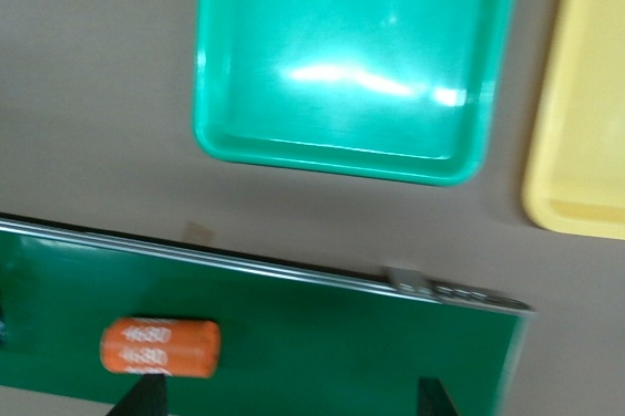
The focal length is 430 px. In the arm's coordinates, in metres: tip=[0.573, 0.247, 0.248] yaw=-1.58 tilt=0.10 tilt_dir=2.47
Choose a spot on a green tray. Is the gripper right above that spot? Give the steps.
Green tray: pixel (354, 63)
Spot straight below the gripper: (326, 242)
Gap right in the picture ≈ 0.026 m
Gap up in the picture ≈ 0.161 m
Picture right, in the arm's axes = (cos(yaw), sin(yaw)) = (cos(-1.58), sin(-1.58)) = (-0.009, -1.000)
Picture up, in the arm's axes = (-sin(yaw), cos(yaw)) = (1.000, -0.009)
Move = gap right · picture right + gap up · picture up = 0.026 · (-0.009, -1.000) + 0.161 · (1.000, -0.009) = (0.161, -0.027) m
New position = tip + move = (0.573, 0.247) + (0.161, -0.027) = (0.734, 0.220) m
Distance to move = √(0.161² + (-0.027)²) = 0.163 m
Lined up (within 0.02 m)? 0.163 ≥ 0.02, so no
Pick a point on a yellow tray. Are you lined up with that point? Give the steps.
Yellow tray: pixel (621, 108)
Spot straight below the gripper: (326, 242)
Gap right in the picture ≈ 0.259 m
Gap up in the picture ≈ 0.120 m
Picture right, in the arm's axes = (cos(yaw), sin(yaw)) = (cos(-1.58), sin(-1.58)) = (-0.009, -1.000)
Picture up, in the arm's axes = (-sin(yaw), cos(yaw)) = (1.000, -0.009)
Move = gap right · picture right + gap up · picture up = 0.259 · (-0.009, -1.000) + 0.120 · (1.000, -0.009) = (0.118, -0.260) m
New position = tip + move = (0.573, 0.247) + (0.118, -0.260) = (0.691, -0.013) m
Distance to move = √(0.118² + (-0.260)²) = 0.286 m
Lined up (within 0.02 m)? 0.286 ≥ 0.02, so no
